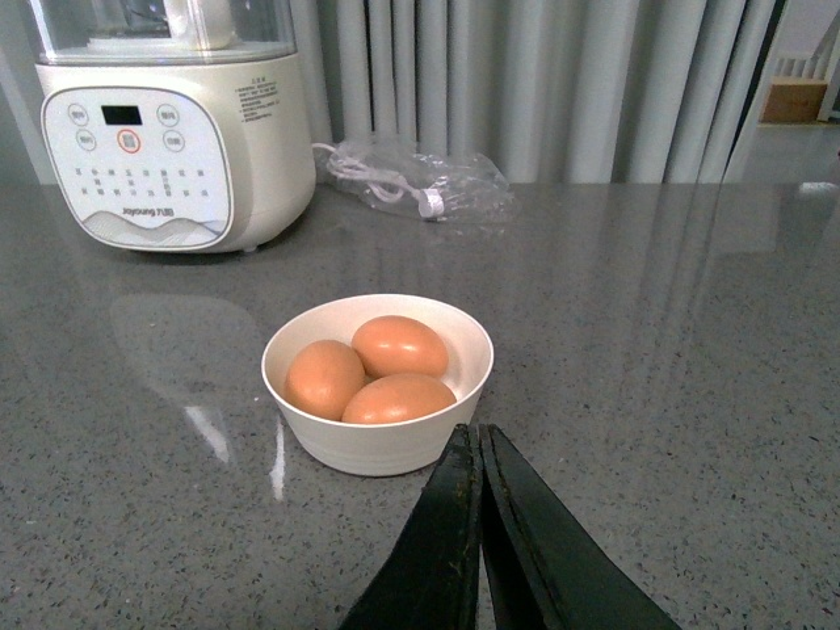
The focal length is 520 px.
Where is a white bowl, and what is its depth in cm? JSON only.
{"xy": [403, 446], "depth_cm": 23.7}
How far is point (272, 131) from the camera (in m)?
0.452
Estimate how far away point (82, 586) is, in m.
0.212
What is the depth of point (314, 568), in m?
0.218
